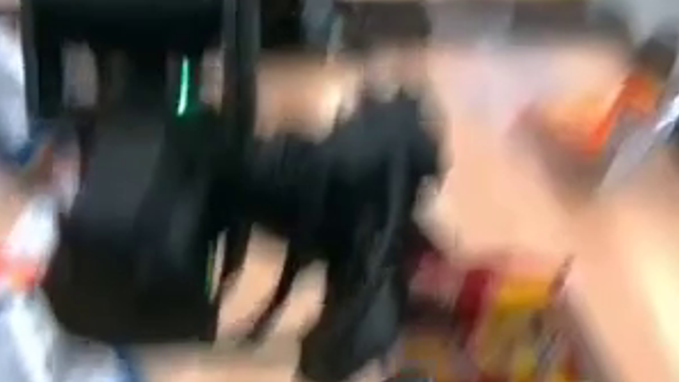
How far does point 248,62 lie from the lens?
32.1cm

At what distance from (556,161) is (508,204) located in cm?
6.5

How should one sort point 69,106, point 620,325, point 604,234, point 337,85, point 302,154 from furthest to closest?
point 337,85 > point 604,234 > point 620,325 > point 302,154 > point 69,106

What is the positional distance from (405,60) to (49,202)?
36.0 centimetres

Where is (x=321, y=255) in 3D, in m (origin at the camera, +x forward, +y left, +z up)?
(0.375, 0.008, -0.032)

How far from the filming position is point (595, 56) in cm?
78.5

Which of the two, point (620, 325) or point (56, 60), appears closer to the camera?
point (56, 60)

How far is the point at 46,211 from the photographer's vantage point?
60.0 centimetres

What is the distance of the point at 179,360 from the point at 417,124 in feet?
0.93

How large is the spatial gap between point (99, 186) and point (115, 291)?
38mm

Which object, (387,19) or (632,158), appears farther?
(387,19)

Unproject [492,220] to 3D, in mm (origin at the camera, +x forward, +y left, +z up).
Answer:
(626, -131, -25)

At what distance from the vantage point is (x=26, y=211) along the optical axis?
2.124 feet

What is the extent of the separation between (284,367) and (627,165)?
0.34 m

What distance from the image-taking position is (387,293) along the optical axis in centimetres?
33.9

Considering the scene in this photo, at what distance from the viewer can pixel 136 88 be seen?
31.7cm

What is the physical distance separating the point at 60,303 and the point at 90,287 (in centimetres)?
1.6

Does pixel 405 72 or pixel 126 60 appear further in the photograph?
pixel 405 72

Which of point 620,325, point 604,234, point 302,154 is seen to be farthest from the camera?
point 604,234

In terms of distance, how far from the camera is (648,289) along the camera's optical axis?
56.9 centimetres

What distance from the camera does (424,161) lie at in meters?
0.35

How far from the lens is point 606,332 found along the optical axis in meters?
0.54

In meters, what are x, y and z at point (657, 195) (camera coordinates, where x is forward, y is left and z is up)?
(0.640, -0.288, -0.002)
